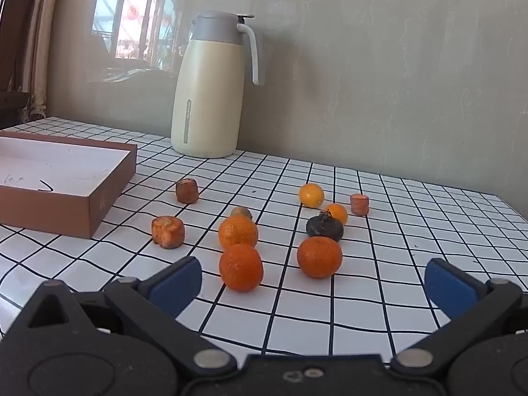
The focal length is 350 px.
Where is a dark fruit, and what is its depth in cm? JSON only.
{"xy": [323, 227], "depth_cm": 38.2}
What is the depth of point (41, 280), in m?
0.21
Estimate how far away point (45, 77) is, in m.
0.71
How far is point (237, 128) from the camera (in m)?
0.65
